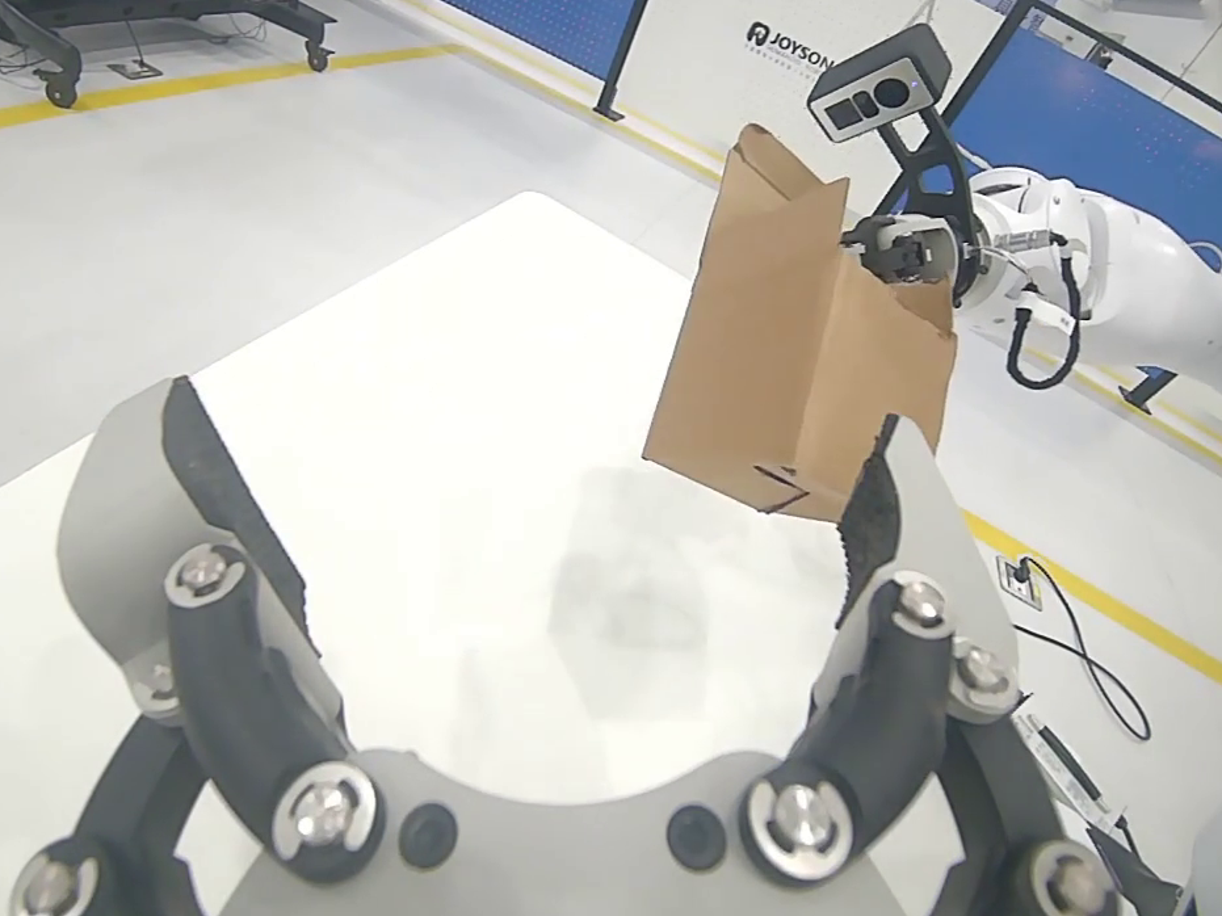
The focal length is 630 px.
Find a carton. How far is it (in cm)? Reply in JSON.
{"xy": [805, 348], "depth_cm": 21.3}
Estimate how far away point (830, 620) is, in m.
0.470
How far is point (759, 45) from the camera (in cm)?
272.9
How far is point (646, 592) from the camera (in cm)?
42.4
